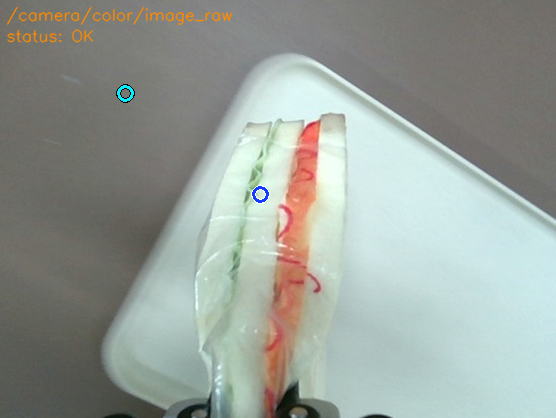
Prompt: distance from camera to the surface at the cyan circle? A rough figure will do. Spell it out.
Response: Thirty centimetres.

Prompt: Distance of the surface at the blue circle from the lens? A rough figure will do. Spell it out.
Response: Sixteen centimetres.

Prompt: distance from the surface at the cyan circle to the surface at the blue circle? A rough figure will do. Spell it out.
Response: Eighteen centimetres.

